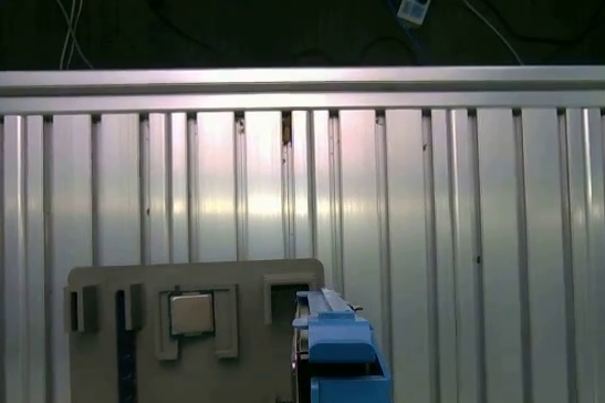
Prompt: Given a maximum jaw aperture of 1.9 centimeters, is the small square silver CPU chip at <190, 309> narrow enough to be grasped between the jaws?
Options: Yes | No
Response: No

Prompt: Which direction must the small square silver CPU chip at <190, 309> be moved, horizontally, to be centred in the photograph?
Options: left | right
Response: right

